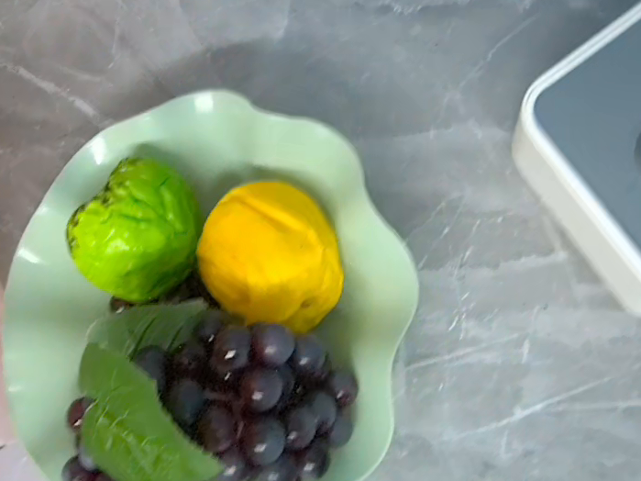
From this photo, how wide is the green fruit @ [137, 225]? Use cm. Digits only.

7.0

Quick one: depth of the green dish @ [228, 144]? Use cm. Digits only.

35.4

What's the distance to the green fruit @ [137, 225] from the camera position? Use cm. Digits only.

31.8

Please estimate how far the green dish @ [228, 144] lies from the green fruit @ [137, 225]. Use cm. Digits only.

7.1

